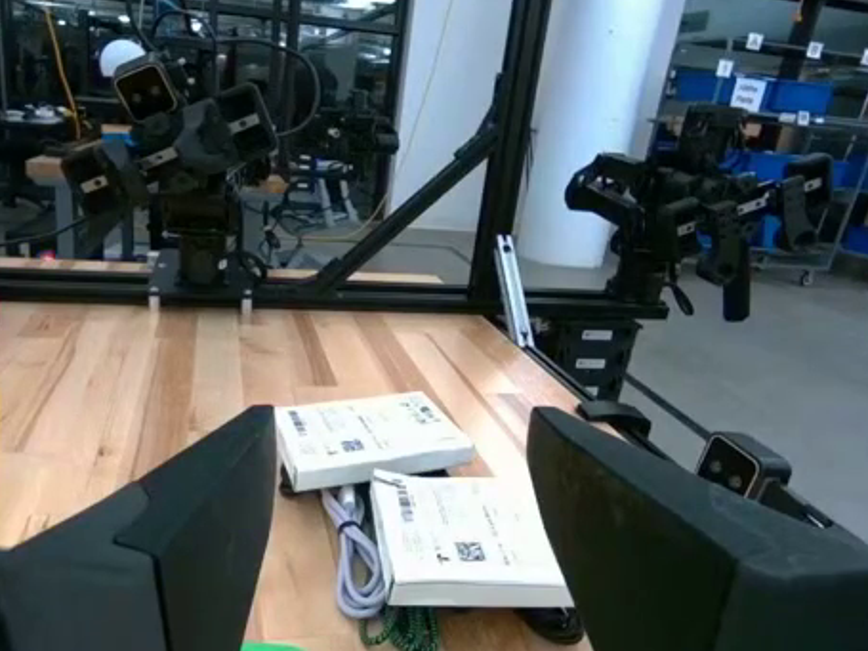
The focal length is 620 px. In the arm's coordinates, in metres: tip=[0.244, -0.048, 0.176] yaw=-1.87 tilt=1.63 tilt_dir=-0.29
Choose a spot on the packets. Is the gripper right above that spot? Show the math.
Packets: pixel (371, 434)
Spot straight below the gripper: below the picture
Error right in the picture: about 0.016 m
Error up in the picture: about 0.271 m
Picture right, in the arm's axes = (cos(yaw), sin(yaw)) = (cos(-1.87), sin(-1.87)) = (-0.295, -0.956)
Picture up, in the arm's axes = (-sin(yaw), cos(yaw)) = (0.956, -0.295)
Move = error right * picture right + error up * picture up = 0.016 * (-0.295, -0.956) + 0.271 * (0.956, -0.295) = (0.254, -0.095) m
New position = tip + move = (0.244, -0.048) + (0.254, -0.095) = (0.498, -0.143) m
Length of the move = sqrt(0.254^2 + (-0.095)^2) = 0.271 m
Lined up (within 0.02 m)? 0.271 >= 0.02, so no
